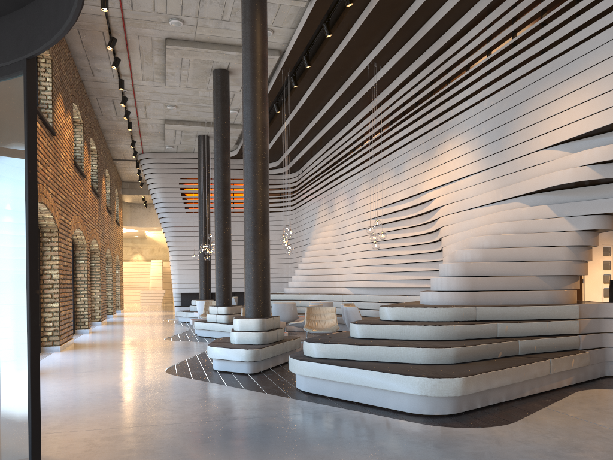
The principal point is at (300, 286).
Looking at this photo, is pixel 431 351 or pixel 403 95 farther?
pixel 403 95

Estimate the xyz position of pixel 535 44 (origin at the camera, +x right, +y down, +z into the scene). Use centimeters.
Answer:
(311, -321, 698)

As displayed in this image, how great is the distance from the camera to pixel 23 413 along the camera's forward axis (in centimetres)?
300

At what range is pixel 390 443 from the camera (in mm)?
3903

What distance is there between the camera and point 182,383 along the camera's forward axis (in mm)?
6411

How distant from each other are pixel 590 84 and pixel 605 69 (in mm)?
228

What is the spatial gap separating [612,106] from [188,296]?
17151 millimetres

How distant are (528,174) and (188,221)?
15.1 metres

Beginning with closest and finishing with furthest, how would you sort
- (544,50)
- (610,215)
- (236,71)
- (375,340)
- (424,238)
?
1. (375,340)
2. (610,215)
3. (544,50)
4. (424,238)
5. (236,71)

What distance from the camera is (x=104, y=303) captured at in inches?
673

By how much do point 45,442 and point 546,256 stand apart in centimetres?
578

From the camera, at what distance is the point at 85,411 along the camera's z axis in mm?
5016

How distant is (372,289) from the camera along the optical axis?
1292 cm

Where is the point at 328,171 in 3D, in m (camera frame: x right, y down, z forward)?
(0.82, -3.42, 15.56)

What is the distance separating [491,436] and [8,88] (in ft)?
13.2

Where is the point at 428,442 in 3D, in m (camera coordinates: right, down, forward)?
(0.95, 1.15, 3.91)

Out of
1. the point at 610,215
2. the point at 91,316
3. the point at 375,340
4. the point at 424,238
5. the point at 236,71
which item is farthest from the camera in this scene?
the point at 91,316

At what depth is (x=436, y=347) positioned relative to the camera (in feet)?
17.1

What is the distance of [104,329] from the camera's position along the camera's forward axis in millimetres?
14402

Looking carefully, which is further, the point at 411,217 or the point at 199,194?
the point at 199,194

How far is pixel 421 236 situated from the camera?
10767 millimetres

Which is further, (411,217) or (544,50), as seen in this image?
(411,217)

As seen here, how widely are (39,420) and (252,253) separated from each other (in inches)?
188
